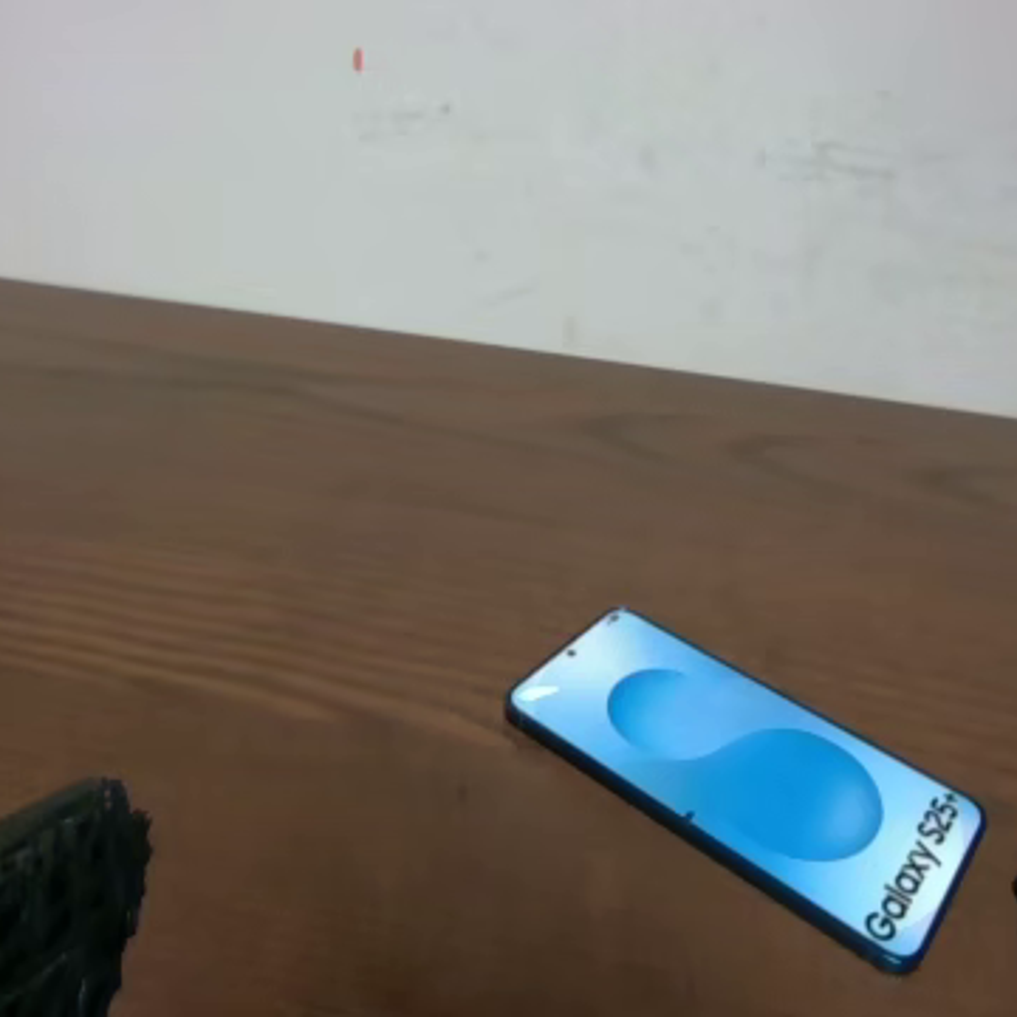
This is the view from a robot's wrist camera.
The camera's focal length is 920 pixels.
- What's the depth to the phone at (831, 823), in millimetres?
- about 296mm
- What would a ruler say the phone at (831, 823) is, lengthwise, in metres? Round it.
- about 0.16m
